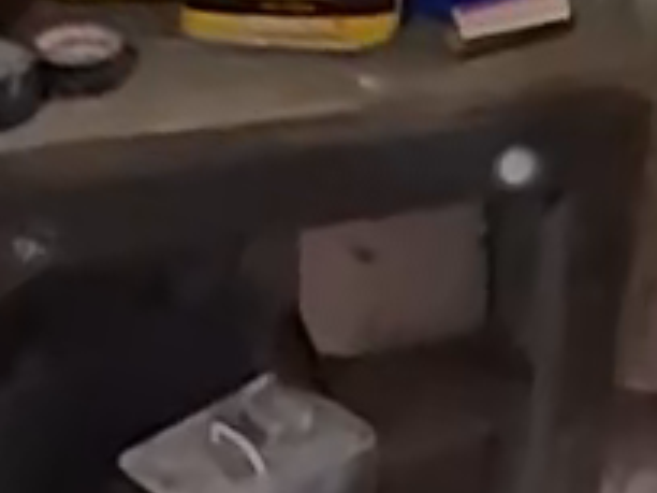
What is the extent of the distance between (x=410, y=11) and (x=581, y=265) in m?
0.195

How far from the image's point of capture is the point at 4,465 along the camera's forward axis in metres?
1.320

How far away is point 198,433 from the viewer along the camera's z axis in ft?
4.347

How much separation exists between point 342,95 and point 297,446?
460 mm

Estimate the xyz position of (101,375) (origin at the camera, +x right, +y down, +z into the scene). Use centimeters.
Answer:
(-16.1, 9.1, 134.2)

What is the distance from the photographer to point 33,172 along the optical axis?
2.945ft

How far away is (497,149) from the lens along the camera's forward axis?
0.920 m

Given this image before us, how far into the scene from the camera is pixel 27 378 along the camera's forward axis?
129.9cm

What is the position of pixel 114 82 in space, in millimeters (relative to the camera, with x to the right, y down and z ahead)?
(-106, -82, 934)

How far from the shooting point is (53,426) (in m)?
1.296

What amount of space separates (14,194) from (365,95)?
177 millimetres

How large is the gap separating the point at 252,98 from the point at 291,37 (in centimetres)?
3.7

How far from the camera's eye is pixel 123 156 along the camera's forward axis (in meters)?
0.889

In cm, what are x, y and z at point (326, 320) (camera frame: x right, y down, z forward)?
(-0.2, 8.5, 219.3)

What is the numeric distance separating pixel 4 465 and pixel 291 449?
0.200 m

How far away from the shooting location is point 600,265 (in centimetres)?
105.3

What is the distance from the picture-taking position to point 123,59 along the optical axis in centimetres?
93.3
